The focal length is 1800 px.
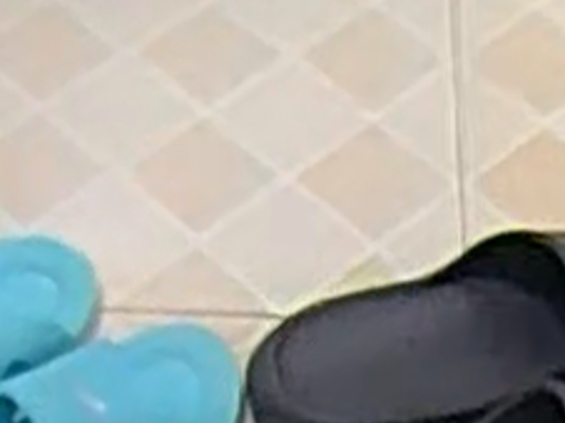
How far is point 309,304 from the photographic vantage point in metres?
1.016

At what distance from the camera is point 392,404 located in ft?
3.063

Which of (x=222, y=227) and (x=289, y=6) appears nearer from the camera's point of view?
(x=222, y=227)

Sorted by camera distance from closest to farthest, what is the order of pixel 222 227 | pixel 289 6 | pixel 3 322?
pixel 3 322, pixel 222 227, pixel 289 6

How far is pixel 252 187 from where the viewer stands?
1.094m

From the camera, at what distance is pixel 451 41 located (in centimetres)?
120.2

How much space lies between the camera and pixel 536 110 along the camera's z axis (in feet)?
3.784

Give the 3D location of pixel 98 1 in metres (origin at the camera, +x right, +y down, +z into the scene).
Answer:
(-0.128, -0.147, 1.256)

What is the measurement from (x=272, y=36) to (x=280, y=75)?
0.029 meters

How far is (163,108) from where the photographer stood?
1.138 metres

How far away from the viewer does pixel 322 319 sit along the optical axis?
3.278ft

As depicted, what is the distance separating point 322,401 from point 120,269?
16.2 cm

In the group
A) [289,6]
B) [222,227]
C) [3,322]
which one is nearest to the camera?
[3,322]

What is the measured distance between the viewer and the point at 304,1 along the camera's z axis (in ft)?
4.000

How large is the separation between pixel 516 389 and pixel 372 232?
19.2 centimetres

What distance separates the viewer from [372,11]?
1213 millimetres

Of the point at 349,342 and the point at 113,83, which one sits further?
the point at 113,83

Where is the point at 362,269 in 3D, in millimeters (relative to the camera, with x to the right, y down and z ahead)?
(45, 33, 1029)

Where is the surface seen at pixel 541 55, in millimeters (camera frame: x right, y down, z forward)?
(162, -98, 1174)

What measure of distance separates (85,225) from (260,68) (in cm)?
19.4

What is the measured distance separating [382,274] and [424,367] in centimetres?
10.2

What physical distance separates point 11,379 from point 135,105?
0.870 feet
